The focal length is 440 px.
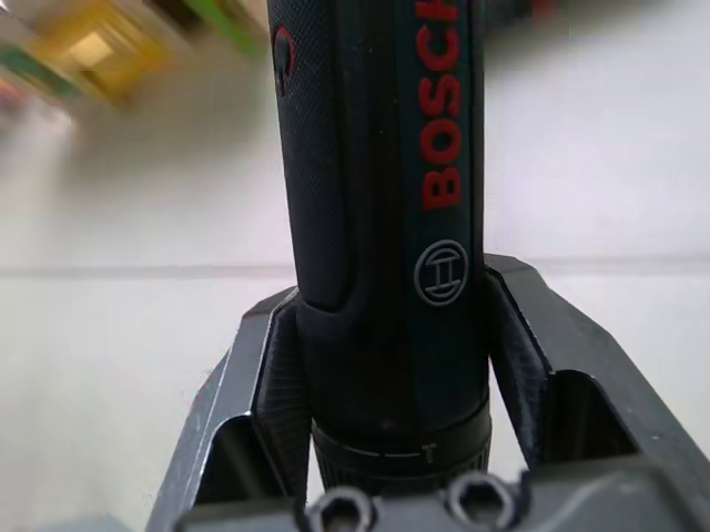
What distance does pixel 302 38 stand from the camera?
0.203 feet

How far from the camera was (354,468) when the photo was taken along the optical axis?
0.263ft

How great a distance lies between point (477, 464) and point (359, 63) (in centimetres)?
7.4

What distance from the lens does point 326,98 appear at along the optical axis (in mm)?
62

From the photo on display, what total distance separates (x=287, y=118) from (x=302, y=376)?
0.05 m

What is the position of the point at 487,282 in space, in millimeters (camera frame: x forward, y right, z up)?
(77, 23, -3)

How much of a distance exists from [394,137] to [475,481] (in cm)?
4.7

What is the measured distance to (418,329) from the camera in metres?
0.07

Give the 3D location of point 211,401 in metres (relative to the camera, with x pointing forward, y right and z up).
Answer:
(0.064, -0.021, -0.020)

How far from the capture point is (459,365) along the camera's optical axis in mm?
75

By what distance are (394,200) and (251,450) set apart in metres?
0.04

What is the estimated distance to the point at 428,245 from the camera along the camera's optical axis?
0.220 feet

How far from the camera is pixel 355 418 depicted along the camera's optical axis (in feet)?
0.25

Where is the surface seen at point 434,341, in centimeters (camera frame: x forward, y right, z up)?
(7.2, 1.3, -1.3)

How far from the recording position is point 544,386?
0.197ft

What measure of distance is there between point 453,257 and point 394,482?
0.04 meters

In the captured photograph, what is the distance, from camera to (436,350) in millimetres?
72

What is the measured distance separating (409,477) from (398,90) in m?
0.07
